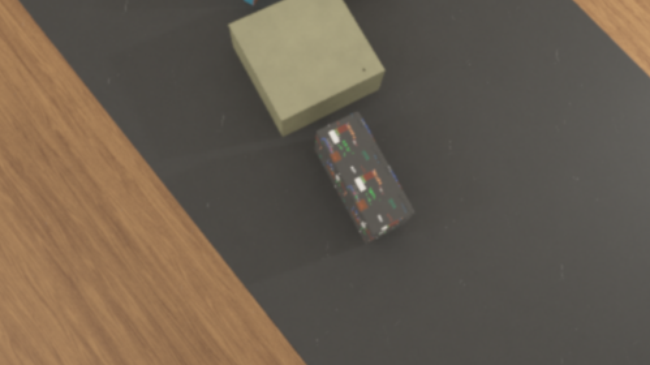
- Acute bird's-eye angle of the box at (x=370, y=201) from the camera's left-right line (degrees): 62
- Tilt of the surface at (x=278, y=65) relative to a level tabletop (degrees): 0
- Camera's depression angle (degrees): 77
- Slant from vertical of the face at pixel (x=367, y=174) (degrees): 90
